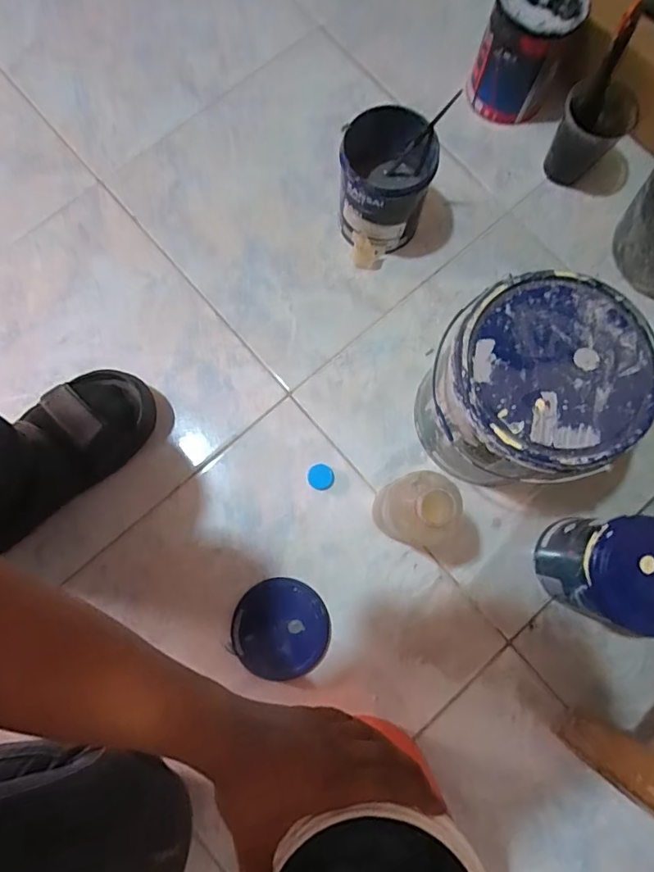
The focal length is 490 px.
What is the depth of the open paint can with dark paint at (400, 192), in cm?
59.7
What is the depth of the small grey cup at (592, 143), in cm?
63.6
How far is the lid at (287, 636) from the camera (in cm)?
56.4
